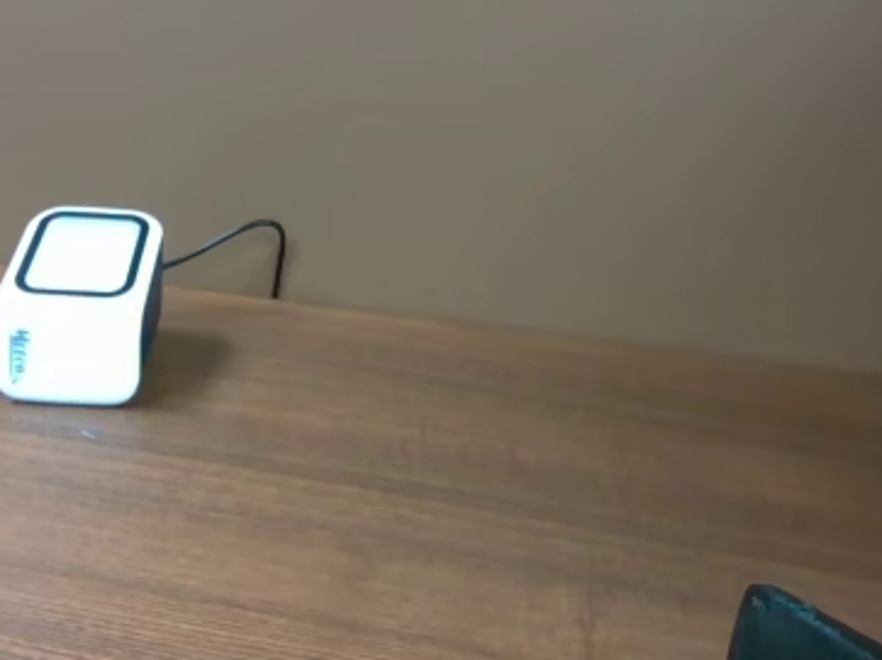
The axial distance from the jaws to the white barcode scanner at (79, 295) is 36.6cm.
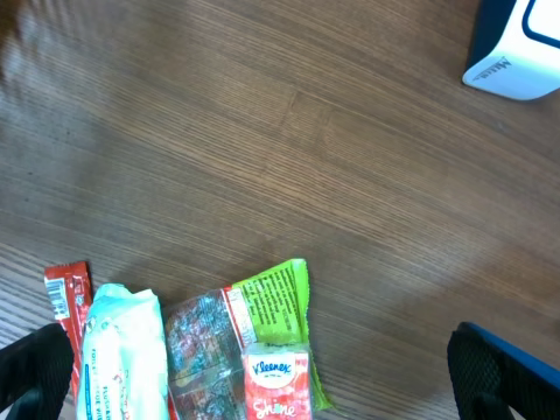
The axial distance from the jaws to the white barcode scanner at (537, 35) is 28.4cm.
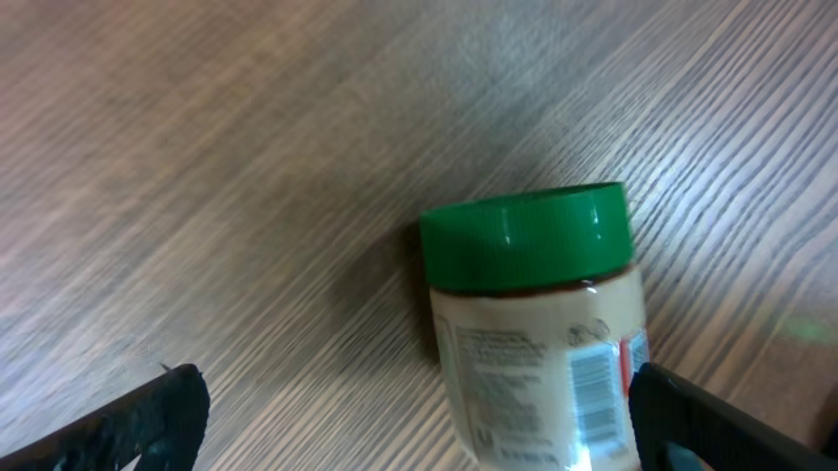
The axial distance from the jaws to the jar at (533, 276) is 3.2cm.
